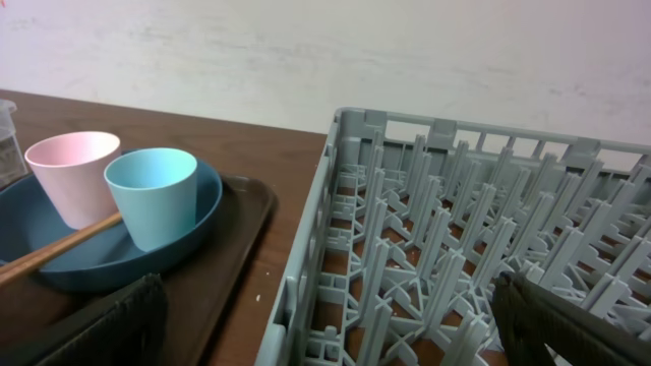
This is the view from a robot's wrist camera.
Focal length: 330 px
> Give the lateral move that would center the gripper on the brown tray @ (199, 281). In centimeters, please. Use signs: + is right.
-11.4
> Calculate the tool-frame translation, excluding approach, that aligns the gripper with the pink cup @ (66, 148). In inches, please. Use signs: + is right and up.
[-10.3, -1.4]
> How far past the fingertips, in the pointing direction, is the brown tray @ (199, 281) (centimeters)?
16.5
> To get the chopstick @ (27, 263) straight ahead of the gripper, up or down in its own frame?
down
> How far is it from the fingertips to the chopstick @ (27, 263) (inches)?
9.7
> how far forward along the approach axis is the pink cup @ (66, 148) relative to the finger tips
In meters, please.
0.242
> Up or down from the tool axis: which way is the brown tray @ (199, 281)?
down
